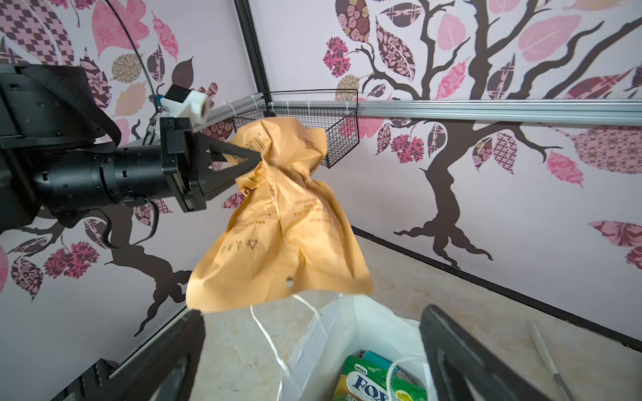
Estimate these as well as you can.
Compared with the spot at (377, 307), is the spot at (153, 58) closer to the camera? Write 1 for yes and 0 for no.
0
What's the camera's distance to the spot at (427, 172)? In cm, please.
Close to 58.8 centimeters.
Would you say the spot at (409, 81) or the spot at (307, 237) is farther from the camera?
I think the spot at (409, 81).
Give me the range from the camera to the spot at (391, 169). In cm, please.
The depth is 65.1 centimeters.
